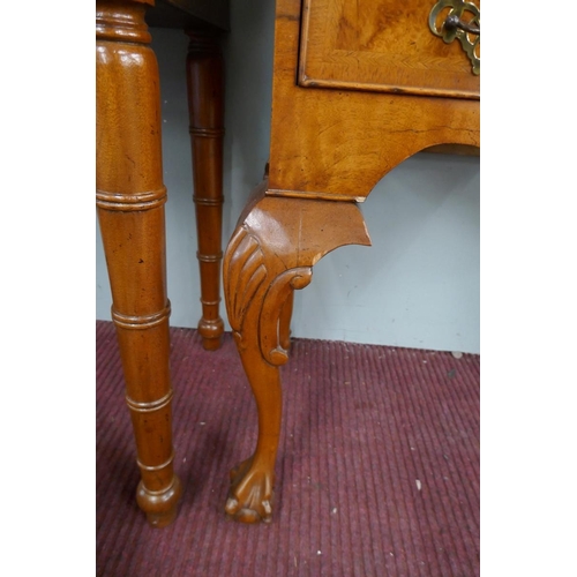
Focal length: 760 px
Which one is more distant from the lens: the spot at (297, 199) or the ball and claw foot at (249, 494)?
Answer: The ball and claw foot at (249, 494).
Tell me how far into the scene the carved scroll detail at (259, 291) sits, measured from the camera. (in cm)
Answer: Around 82.7 centimeters.
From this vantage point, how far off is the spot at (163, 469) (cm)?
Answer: Around 90.8 centimeters.
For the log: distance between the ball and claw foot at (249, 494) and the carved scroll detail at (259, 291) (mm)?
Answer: Around 282 millimeters.
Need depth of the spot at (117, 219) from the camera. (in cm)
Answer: Around 76.7 centimeters.
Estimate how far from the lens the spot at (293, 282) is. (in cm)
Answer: Around 81.8 centimeters.
